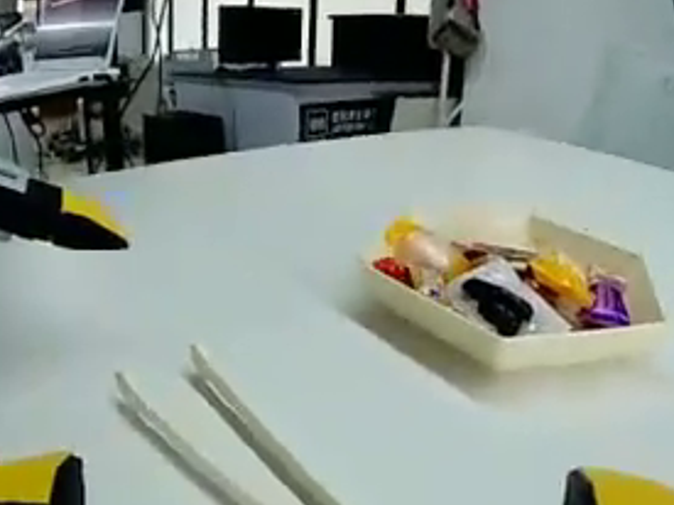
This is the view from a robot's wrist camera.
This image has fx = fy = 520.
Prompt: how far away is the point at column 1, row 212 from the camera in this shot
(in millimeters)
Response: 237 millimeters

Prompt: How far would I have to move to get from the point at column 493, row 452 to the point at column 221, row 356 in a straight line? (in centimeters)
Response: 15.5 centimeters

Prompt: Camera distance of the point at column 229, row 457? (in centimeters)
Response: 21.0 centimeters

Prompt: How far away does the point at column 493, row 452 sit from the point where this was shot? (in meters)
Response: 0.217 meters

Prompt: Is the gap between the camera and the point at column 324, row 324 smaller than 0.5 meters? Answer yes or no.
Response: Yes

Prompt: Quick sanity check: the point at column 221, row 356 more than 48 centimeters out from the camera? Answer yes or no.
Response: No

